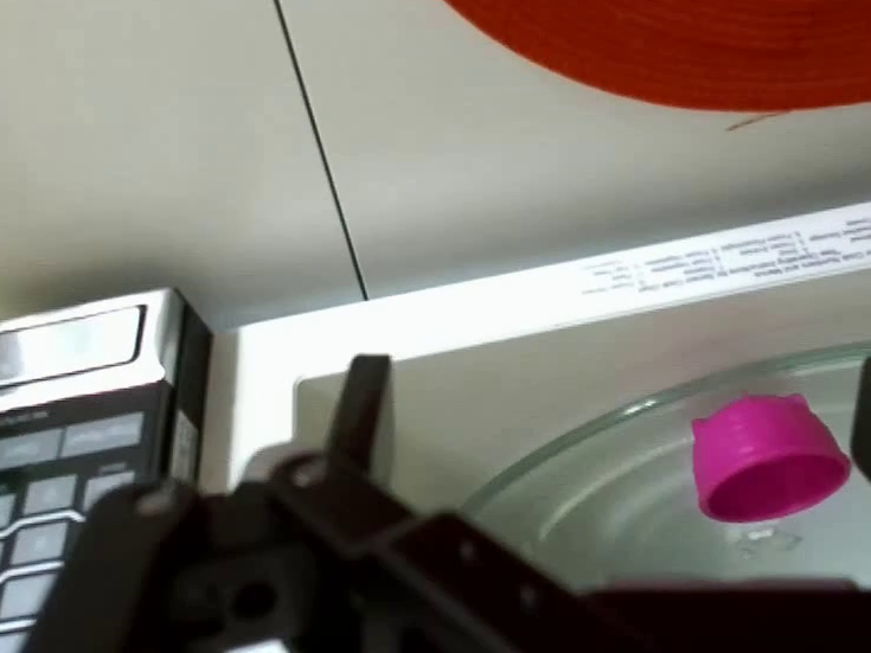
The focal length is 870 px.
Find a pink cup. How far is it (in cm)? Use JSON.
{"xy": [772, 465], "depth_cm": 34.2}
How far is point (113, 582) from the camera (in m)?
0.092
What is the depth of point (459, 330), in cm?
34.5
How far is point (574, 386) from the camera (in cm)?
36.9
